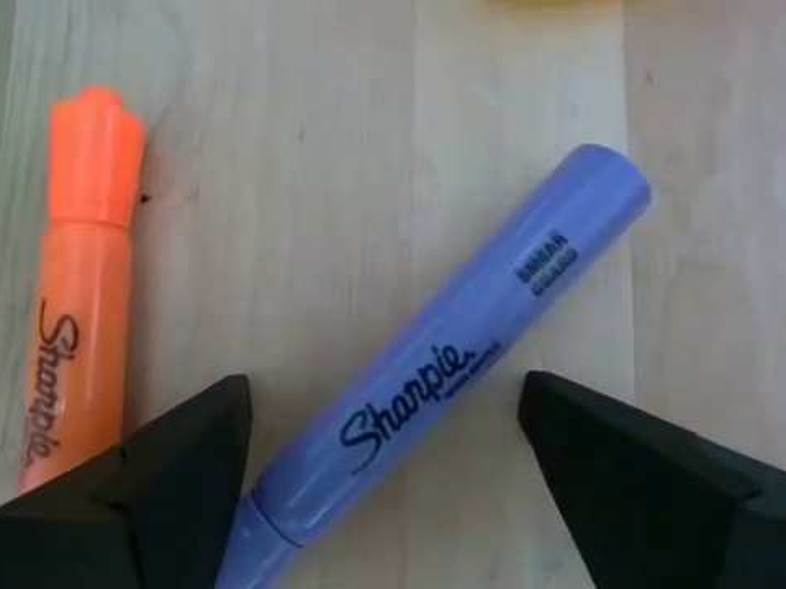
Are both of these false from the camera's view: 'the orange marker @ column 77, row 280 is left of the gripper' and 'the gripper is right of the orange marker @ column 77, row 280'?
no
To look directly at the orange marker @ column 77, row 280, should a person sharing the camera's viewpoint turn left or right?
left
